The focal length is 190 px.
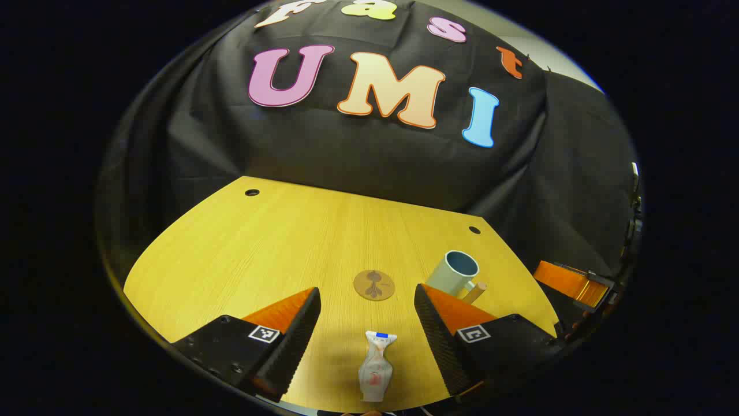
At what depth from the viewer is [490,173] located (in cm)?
66.2

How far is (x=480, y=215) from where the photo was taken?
2.524 ft

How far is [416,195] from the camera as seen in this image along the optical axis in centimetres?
72.2

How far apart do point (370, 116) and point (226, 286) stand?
65.8 centimetres

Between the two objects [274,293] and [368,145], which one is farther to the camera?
[368,145]

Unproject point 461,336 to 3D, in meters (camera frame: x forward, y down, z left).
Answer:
(0.063, 0.069, -0.045)

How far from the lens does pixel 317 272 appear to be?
33.4 centimetres

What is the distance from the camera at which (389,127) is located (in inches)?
22.43

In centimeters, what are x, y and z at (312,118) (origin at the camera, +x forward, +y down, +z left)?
(52.6, -36.6, 19.4)

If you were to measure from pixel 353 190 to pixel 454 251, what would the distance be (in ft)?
1.576

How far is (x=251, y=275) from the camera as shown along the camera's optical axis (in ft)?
0.907

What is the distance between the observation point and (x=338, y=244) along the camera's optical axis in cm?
42.6

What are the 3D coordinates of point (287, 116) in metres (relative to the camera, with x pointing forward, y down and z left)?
(0.508, -0.380, 0.283)

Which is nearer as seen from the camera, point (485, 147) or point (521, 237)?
point (485, 147)

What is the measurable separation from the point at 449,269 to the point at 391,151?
0.497 m

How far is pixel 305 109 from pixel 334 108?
9.9 cm

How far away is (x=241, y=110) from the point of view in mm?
449

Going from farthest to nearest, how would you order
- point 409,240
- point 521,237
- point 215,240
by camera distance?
1. point 521,237
2. point 409,240
3. point 215,240

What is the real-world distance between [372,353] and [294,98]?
2.507 ft

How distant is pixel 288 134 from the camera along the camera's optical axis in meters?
0.550

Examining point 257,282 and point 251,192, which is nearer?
point 257,282

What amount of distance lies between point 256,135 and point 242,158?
0.413 ft

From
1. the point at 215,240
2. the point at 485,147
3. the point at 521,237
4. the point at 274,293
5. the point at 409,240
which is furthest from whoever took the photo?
the point at 521,237
